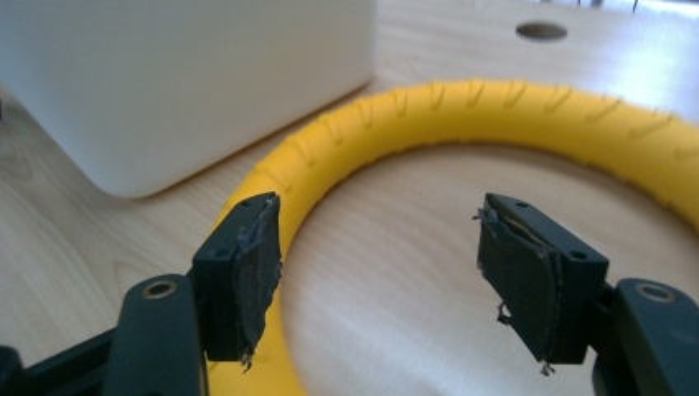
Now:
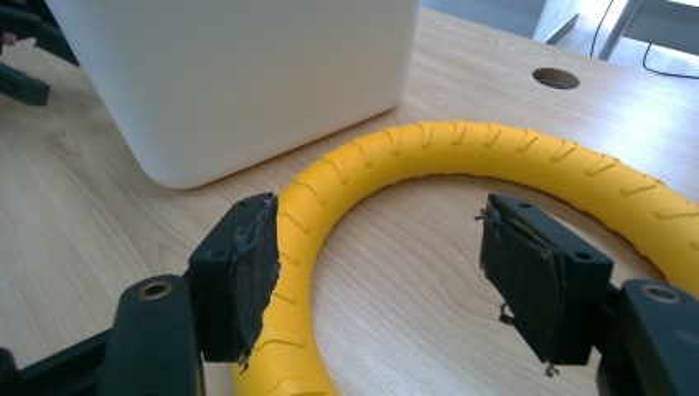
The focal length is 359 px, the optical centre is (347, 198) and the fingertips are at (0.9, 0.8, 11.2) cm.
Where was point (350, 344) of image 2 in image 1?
[334, 349]
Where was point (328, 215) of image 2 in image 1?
[297, 203]
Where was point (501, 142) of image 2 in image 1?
[486, 99]
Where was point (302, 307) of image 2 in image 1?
[276, 311]
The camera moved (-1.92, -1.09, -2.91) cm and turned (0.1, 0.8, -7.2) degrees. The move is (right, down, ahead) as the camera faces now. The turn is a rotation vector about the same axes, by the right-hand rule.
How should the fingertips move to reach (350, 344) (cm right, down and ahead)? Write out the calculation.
Same point in image 1: (334, 349)
Lens distortion: small
Corrected for the turn = (334, 349) rotated by (-0.1, -0.8, 7.2) degrees = (310, 347)
Disparity in x = 310 − 350 = -40 px
Pixels from centre = 310 − 347 = -37 px
Depth = (focal length × move right − pixels from centre × move ahead) ÷ disparity = (359 × (-1.92) − (-37) × (-2.91)) ÷ (-40) = (-689.28 − 107.67) ÷ (-40) = -796.95 ÷ (-40) = 19.9 cm
Right of the camera = (x − centre x) × depth ÷ focal length = (350 − 347) × 19.9 ÷ 359 = 0.2 cm
Down from the camera = (y − centre y) × depth ÷ focal length = (344 − 198) × 19.9 ÷ 359 = 8.1 cm
Offset = (right, down, depth) − fingertips = (0.2, 8.1, 19.9) − (0.9, 0.8, 11.2) = (-0.7, 7.3, 8.7) cm
Would the fingertips close on that exact spot? no
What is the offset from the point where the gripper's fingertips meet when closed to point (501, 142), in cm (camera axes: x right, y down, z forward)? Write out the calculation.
Same point in image 1: (486, 99)
Lens distortion: small
Corrected for the turn = (486, 99) rotated by (-0.1, -0.8, 7.2) degrees = (491, 118)
Disparity in y = 118 − 142 = -24 px
Pixels from centre = 118 − 198 = -80 px
Depth = (focal length × move down − pixels from centre × move ahead) ÷ disparity = (359 × (-1.09) − (-80) × (-2.91)) ÷ (-24) = (-391.31 − 232.8) ÷ (-24) = -624.11 ÷ (-24) = 26.0 cm
Right of the camera = (x − centre x) × depth ÷ focal length = (501 − 347) × 26.0 ÷ 359 = 11.2 cm
Down from the camera = (y − centre y) × depth ÷ focal length = (142 − 198) × 26.0 ÷ 359 = -4.1 cm
Offset = (right, down, depth) − fingertips = (11.2, -4.1, 26.0) − (0.9, 0.8, 11.2) = (10.3, -4.9, 14.8) cm
Would the fingertips close on that exact spot? no
